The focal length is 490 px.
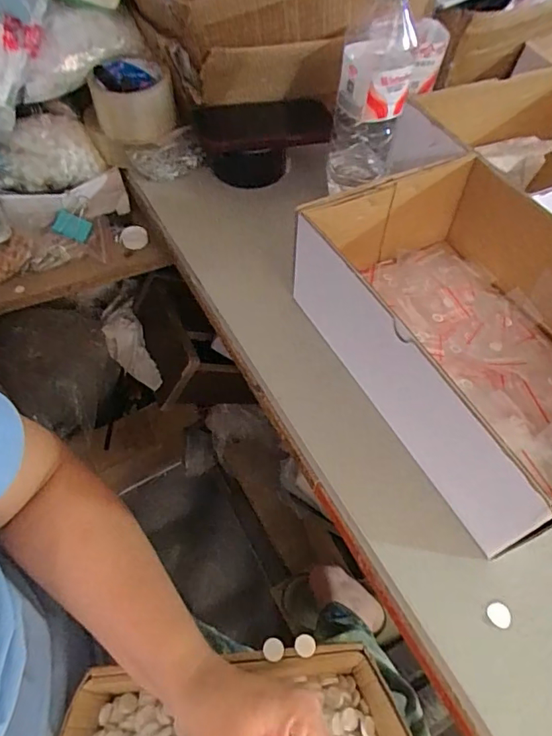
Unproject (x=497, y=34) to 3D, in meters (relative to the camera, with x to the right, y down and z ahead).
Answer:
(0.311, -0.468, 0.690)

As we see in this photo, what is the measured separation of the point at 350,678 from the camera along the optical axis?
0.412 metres

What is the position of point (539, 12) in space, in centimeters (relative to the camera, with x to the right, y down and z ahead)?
(37.8, -50.9, 70.2)

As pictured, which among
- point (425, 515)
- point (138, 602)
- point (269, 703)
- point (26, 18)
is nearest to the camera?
point (269, 703)

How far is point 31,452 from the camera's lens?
37.3cm

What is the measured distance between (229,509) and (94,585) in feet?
2.565

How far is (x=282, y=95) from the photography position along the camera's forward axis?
0.601 meters

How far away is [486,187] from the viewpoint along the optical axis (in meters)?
0.451

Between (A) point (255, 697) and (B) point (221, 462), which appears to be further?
(B) point (221, 462)

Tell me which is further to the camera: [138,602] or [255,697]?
[138,602]

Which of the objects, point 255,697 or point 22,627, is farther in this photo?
point 22,627

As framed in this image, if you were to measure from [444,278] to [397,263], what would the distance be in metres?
0.051

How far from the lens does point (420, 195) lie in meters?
0.456

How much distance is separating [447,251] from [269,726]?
43.9cm

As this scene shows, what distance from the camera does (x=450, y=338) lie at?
0.431 metres

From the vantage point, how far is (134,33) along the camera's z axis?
1.848 feet

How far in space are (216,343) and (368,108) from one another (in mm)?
480

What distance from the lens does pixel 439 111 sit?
59.2cm

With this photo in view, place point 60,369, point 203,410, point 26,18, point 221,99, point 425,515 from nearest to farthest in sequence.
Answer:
1. point 425,515
2. point 26,18
3. point 221,99
4. point 60,369
5. point 203,410

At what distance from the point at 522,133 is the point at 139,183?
505 millimetres

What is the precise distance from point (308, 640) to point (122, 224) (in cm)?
55.0

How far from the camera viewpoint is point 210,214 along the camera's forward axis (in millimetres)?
574

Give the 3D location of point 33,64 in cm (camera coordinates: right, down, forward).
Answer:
(-26.2, -32.8, 53.0)
